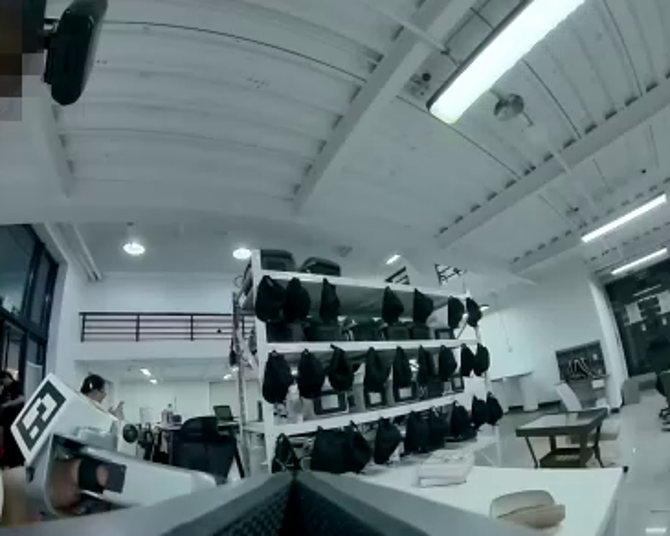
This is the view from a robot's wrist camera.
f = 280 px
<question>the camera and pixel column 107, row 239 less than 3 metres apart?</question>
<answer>nope</answer>
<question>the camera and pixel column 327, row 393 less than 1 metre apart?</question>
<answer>nope</answer>
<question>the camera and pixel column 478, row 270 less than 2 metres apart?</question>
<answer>nope</answer>
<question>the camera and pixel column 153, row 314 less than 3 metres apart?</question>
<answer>nope</answer>
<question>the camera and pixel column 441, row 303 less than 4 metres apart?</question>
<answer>yep</answer>
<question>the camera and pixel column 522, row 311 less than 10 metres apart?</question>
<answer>yep</answer>
